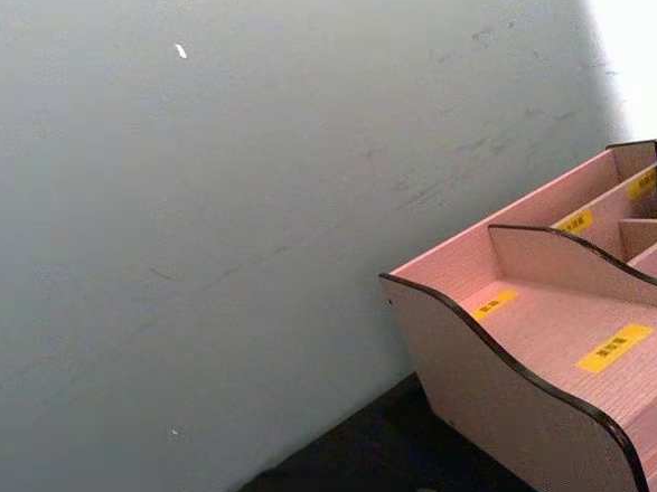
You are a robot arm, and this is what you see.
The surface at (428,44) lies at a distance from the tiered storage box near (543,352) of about 0.328 metres.
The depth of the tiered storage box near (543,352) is 0.357 metres.
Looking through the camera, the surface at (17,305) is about 0.366 metres away.
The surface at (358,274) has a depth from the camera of 0.479 metres.
